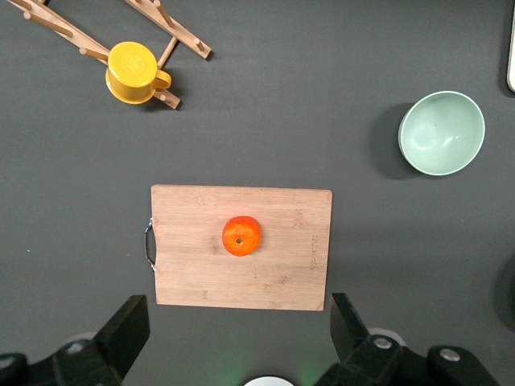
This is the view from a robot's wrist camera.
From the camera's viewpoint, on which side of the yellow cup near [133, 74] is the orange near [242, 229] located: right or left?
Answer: right
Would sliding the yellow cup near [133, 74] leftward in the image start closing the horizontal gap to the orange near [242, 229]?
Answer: no
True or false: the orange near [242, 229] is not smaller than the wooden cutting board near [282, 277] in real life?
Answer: false
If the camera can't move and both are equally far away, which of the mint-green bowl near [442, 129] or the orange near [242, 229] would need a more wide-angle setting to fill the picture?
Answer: the mint-green bowl
